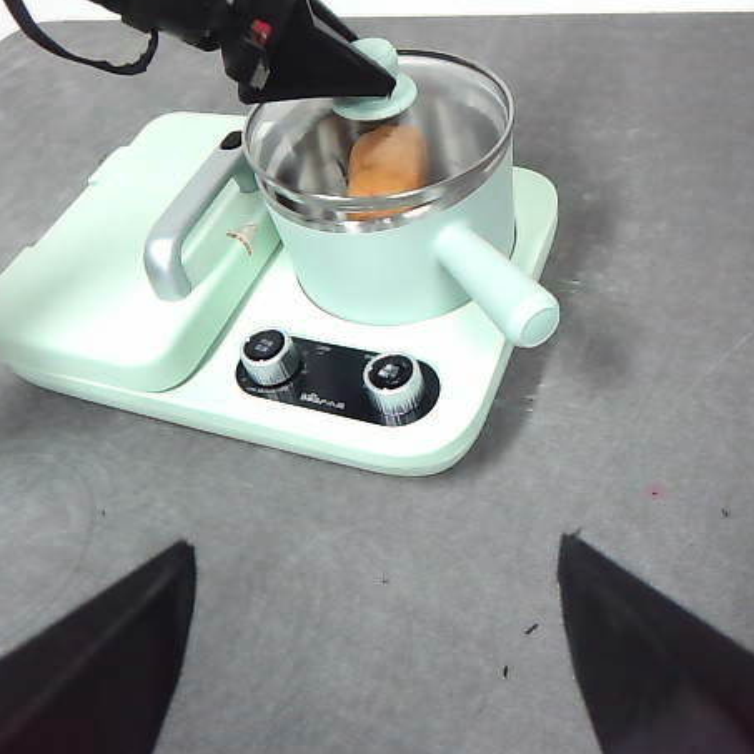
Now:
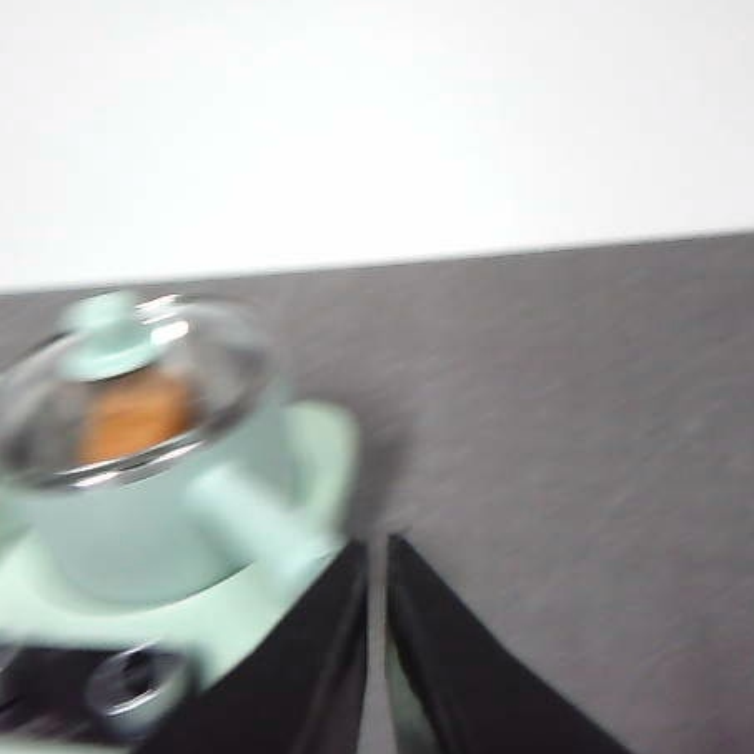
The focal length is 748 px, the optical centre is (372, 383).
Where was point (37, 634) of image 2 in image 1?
[307, 331]
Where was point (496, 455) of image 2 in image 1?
[694, 232]
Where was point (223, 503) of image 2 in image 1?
[467, 250]
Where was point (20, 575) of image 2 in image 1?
[282, 287]
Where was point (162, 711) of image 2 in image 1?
[406, 400]
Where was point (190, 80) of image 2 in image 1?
out of view
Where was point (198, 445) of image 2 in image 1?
[451, 198]
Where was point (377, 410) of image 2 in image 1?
[579, 175]
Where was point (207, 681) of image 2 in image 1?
[438, 386]
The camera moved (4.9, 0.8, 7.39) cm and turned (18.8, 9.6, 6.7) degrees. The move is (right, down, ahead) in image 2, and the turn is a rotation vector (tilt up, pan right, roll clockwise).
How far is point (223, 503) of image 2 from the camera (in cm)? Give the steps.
Match in image 1: (467, 250)
Lens distortion: small
With the camera's turn undone = (467, 250) rotated by (-18.8, -9.6, -6.7) degrees = (339, 495)
Parallax in x = 339 - 223 = 116 px
Pixels from centre = 339 - 372 = -33 px
Depth = (focal length × move right - pixels from centre × move ahead) / parallax = (748 × 4.9 - (-33) × 7.39) / 116 = (3665.2 - (-243.87)) / 116 = 3909.07 / 116 = 33.7 cm
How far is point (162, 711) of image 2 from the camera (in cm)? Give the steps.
Match in image 1: (406, 400)
Lens distortion: small
With the camera's turn undone = (406, 400) rotated by (-18.8, -9.6, -6.7) degrees = (295, 661)
Parallax in x = 295 - 162 = 133 px
Pixels from centre = 295 - 372 = -77 px
Depth = (focal length × move right - pixels from centre × move ahead) / parallax = (748 × 4.9 - (-77) × 7.39) / 133 = (3665.2 - (-569.03)) / 133 = 4234.23 / 133 = 31.8 cm
